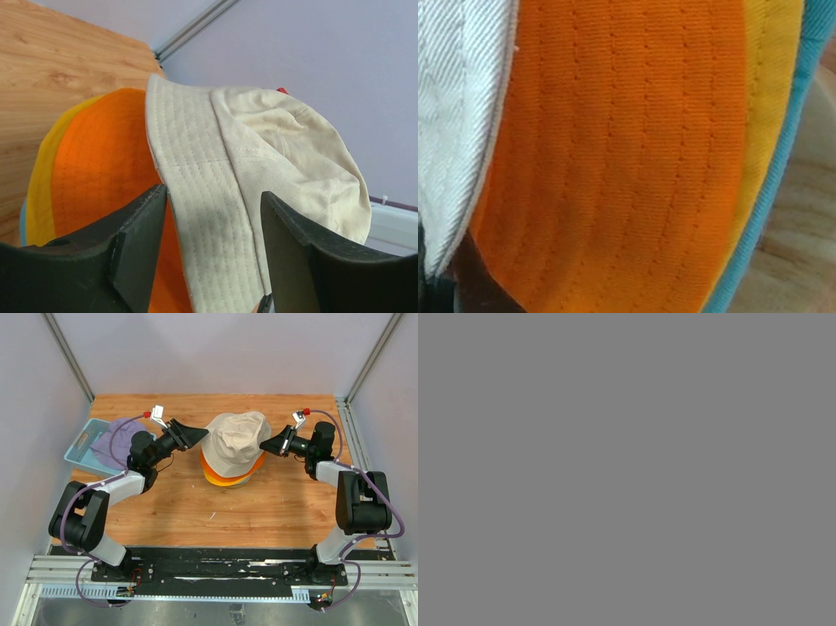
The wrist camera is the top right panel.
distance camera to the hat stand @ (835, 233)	24 centimeters
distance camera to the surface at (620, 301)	15 centimeters
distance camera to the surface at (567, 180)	14 centimeters
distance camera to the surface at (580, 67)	13 centimeters
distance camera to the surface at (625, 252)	14 centimeters
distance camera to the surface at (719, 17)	13 centimeters
